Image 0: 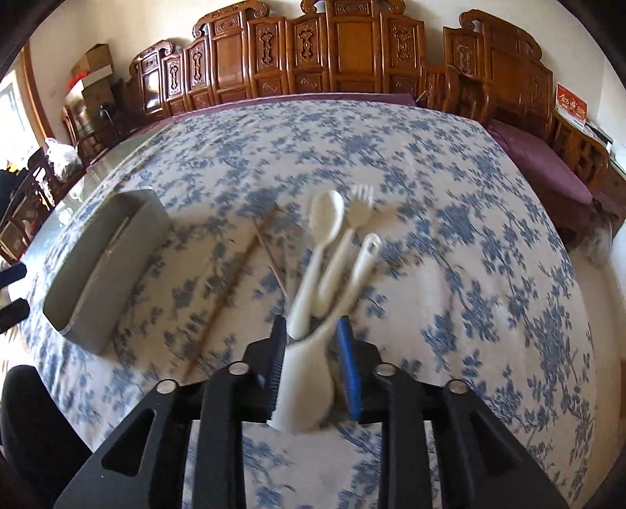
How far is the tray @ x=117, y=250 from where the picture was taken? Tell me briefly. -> 7.4 inches from the camera.
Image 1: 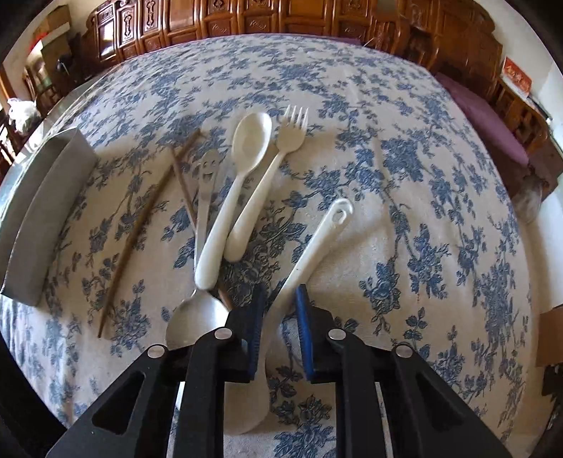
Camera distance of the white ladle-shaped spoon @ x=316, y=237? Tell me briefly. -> Roughly 5.4 inches.
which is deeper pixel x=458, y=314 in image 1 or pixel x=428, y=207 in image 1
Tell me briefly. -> pixel x=428, y=207 in image 1
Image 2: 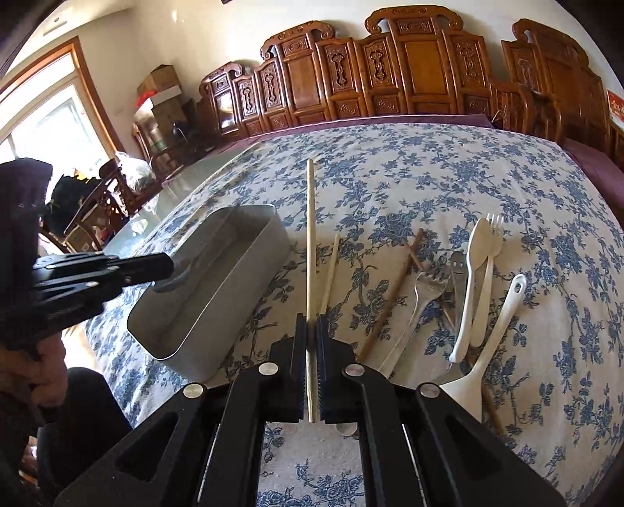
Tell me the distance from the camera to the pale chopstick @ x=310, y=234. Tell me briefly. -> Close to 6.7 inches.
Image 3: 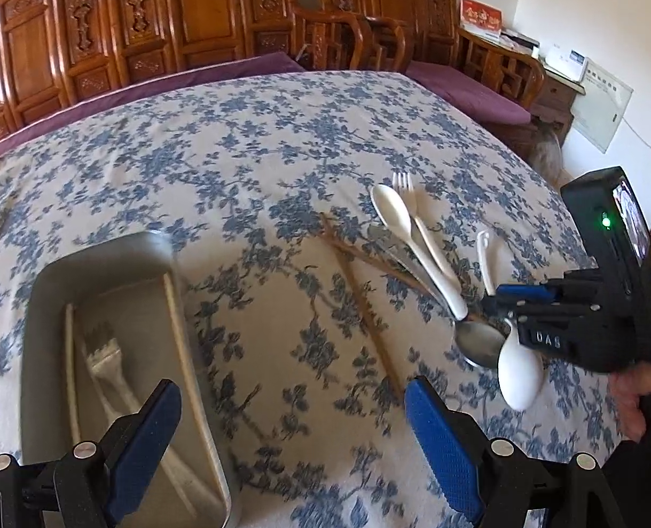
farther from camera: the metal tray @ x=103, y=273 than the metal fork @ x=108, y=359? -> yep
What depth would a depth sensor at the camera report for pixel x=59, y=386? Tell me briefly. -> 6.5 inches, roughly.
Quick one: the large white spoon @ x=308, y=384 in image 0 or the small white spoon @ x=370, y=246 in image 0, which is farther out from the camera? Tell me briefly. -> Looks like the small white spoon.
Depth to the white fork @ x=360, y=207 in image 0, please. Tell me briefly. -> Maybe 9.4 inches.
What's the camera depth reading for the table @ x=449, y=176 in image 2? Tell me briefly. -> Its depth is about 12.2 inches.
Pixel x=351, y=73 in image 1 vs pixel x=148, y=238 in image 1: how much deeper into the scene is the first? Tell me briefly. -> 5.4 inches farther.
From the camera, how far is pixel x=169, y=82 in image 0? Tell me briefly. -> Maybe 42.0 inches.
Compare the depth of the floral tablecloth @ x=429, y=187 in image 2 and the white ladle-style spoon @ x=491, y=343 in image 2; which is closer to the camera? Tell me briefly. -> Looks like the white ladle-style spoon.
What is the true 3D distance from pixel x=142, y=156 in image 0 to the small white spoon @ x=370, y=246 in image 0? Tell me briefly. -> Around 25.2 inches.
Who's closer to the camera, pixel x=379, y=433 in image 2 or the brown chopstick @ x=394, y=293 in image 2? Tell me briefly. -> Pixel x=379, y=433 in image 2 is the nearer one.
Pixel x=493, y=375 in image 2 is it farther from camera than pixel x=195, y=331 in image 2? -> nope
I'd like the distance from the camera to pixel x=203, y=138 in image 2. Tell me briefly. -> It's roughly 66.8 inches from the lens.
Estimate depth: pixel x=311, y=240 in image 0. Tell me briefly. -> The depth is 9.2 inches.
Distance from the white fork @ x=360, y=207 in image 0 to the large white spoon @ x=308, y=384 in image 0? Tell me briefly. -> roughly 6.9 inches
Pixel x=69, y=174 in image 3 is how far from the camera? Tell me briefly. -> It's roughly 13.8 inches from the lens.
